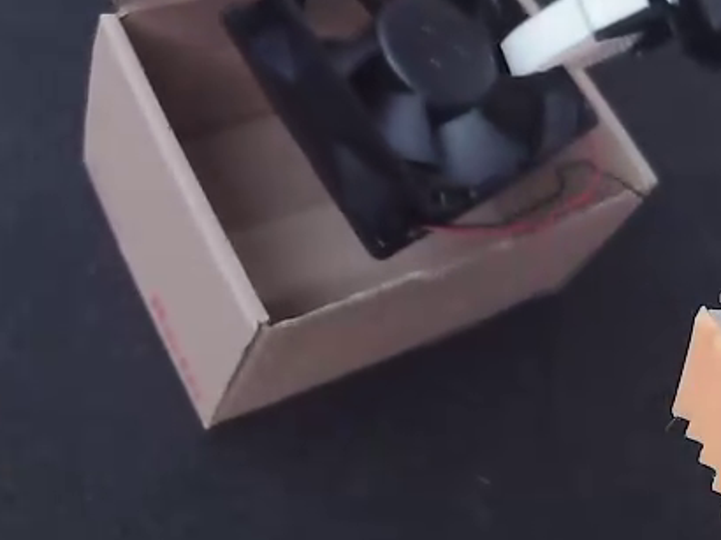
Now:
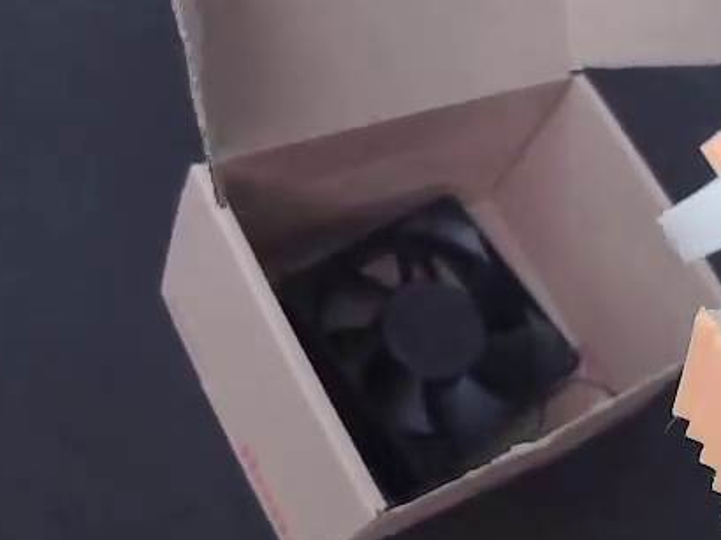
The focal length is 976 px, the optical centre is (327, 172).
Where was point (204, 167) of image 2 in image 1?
[114, 17]
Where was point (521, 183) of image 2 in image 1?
hidden
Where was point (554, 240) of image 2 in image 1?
hidden
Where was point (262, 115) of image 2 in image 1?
out of view
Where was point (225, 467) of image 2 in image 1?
[146, 327]
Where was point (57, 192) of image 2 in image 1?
out of view
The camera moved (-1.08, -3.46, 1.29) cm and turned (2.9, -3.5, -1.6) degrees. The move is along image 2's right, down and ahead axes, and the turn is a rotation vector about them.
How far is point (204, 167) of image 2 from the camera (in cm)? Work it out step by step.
In image 1: (114, 17)
Lens distortion: small
Corrected for the turn = (114, 17) rotated by (-2.9, 3.5, 1.6) degrees = (181, 64)
Disparity in y = 64 - 167 = -103 px
Pixels from centre = 64 - 172 = -108 px
Depth = (focal length * move down - pixels from centre * move ahead) / disparity = (976 * (-3.46) - (-108) * 1.29) / (-103) = (-3376.96 - (-139.32)) / (-103) = -3237.64 / (-103) = 31.4 cm
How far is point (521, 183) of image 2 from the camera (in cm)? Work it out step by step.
In image 1: hidden, so can't triangulate
Estimated depth ≈ 43.6 cm
